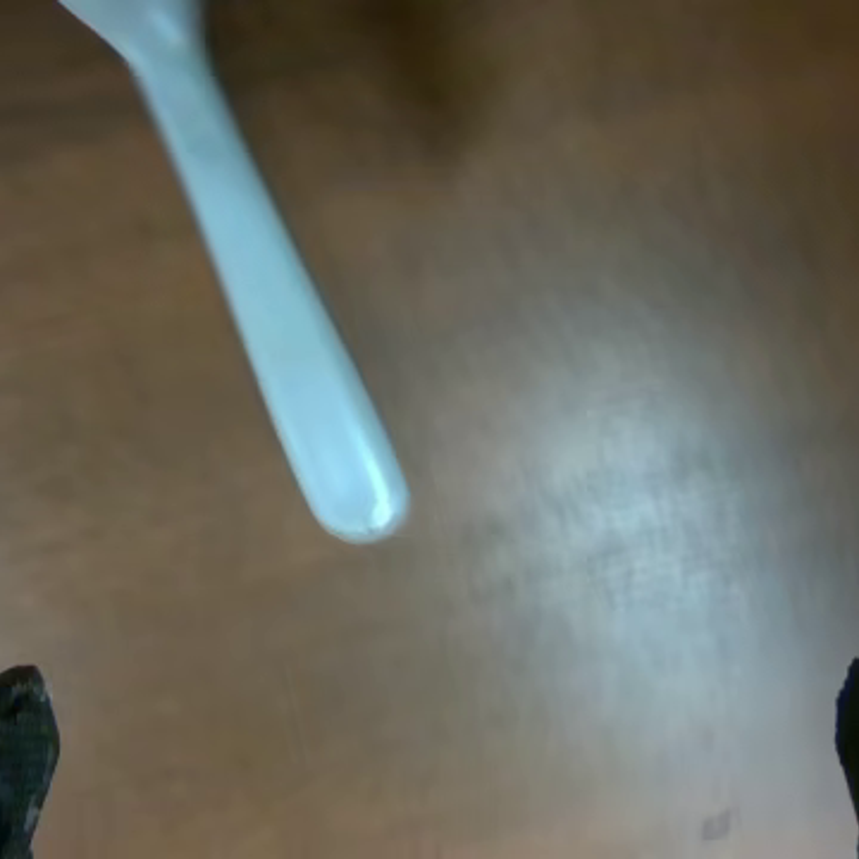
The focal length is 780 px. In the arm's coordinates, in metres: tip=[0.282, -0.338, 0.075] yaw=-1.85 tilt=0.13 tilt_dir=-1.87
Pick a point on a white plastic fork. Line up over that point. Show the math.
White plastic fork: at (342, 456)
Where the gripper would land: (383, 444)
Error right in the picture ≈ -0.009 m
Error up in the picture ≈ -0.002 m
Picture right, in the arm's axes = (cos(yaw), sin(yaw)) = (cos(-1.85), sin(-1.85)) = (-0.276, -0.961)
Picture up, in the arm's axes = (-sin(yaw), cos(yaw)) = (0.961, -0.276)
Move = error right × picture right + error up × picture up = -0.009 × (-0.276, -0.961) + (-0.002) × (0.961, -0.276) = (0.001, 0.009) m
New position = tip + move = (0.282, -0.338) + (0.001, 0.009) = (0.283, -0.329) m
Length of the move = √(0.001² + 0.009²) = 0.009 m
Lined up before moving (within 0.02 m)? 0.009 < 0.02, so yes
